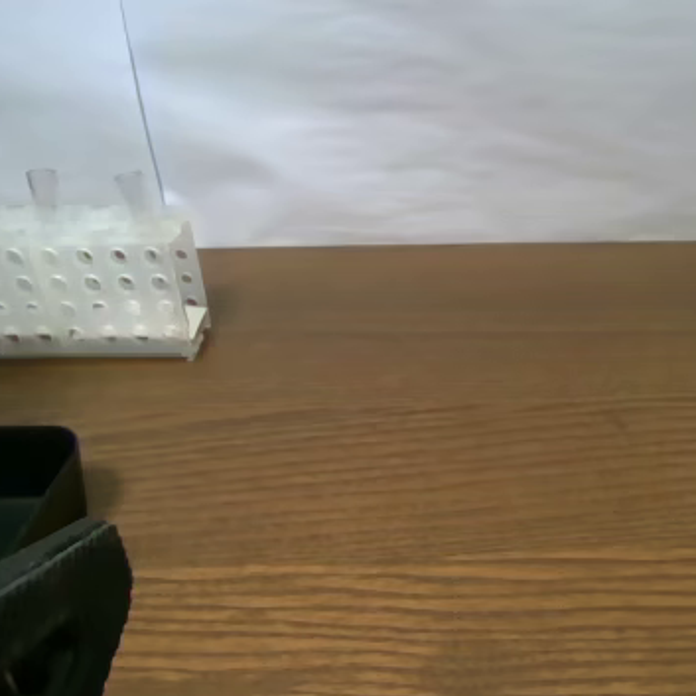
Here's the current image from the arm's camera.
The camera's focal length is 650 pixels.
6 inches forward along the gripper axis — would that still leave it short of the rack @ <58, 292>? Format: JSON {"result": true}
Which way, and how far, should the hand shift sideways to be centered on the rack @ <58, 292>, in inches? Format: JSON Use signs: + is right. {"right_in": -10.8}
